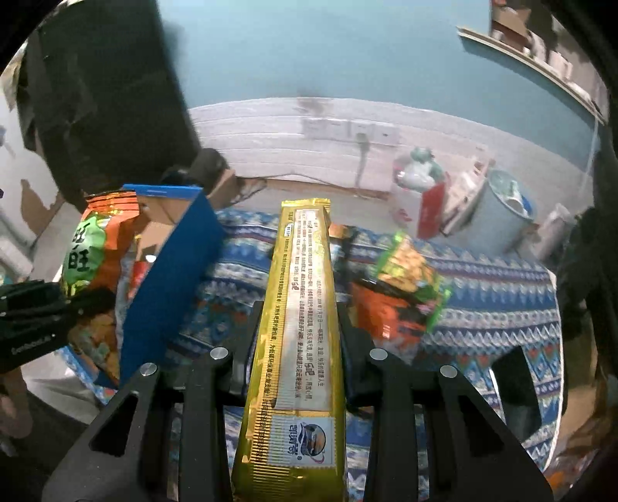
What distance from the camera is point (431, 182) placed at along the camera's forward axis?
0.641 m

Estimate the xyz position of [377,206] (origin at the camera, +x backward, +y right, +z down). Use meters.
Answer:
(-0.921, 0.315, -0.178)

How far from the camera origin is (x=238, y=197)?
41.15 inches

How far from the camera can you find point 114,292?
154 mm

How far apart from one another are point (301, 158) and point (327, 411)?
3.111ft

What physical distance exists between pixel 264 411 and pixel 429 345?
0.297m

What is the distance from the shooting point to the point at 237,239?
38.5cm

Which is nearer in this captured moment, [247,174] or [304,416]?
[304,416]

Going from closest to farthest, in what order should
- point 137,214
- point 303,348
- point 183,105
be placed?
1. point 303,348
2. point 137,214
3. point 183,105

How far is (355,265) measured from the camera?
34.9 centimetres

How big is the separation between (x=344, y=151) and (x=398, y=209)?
30.0cm

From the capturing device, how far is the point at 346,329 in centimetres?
9.4

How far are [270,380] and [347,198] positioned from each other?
951 mm

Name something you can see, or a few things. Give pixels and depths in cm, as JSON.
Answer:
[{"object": "long gold packet", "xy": [299, 309], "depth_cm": 9.9}]

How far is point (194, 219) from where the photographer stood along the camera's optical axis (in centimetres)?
31.4

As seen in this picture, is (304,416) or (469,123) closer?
(304,416)

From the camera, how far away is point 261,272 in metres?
0.348

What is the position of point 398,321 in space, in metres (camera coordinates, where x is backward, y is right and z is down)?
(-0.209, 0.096, 0.069)
